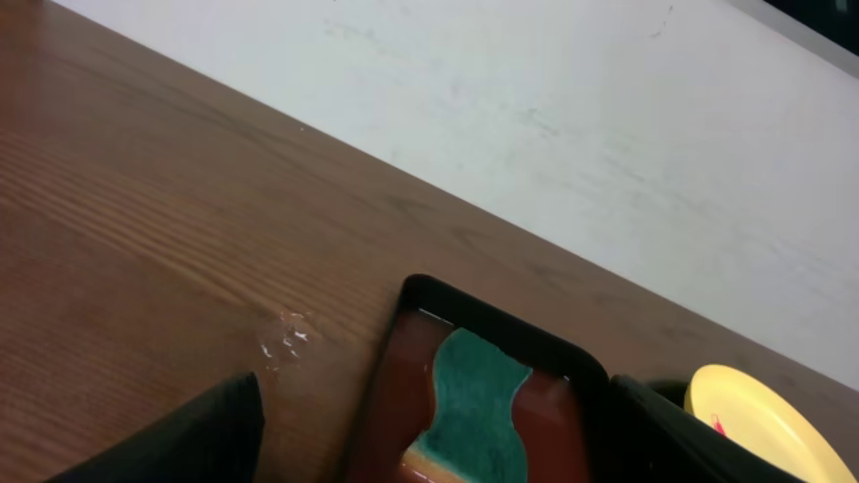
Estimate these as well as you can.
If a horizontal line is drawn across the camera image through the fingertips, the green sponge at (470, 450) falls below it.
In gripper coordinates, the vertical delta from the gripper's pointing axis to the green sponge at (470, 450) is 16.2 centimeters down.
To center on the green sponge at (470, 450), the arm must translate right.
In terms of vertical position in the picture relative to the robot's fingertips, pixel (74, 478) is further down.
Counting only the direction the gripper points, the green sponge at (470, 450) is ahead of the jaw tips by 11.4 centimeters.
